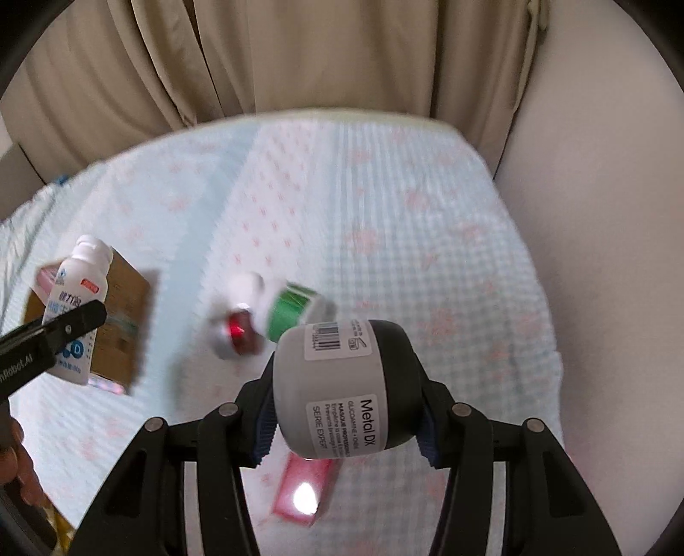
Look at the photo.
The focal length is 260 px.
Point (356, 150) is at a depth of 459 millimetres.
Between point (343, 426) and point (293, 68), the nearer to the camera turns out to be point (343, 426).
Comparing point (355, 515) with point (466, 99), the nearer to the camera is point (355, 515).
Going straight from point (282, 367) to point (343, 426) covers 29 millimetres.
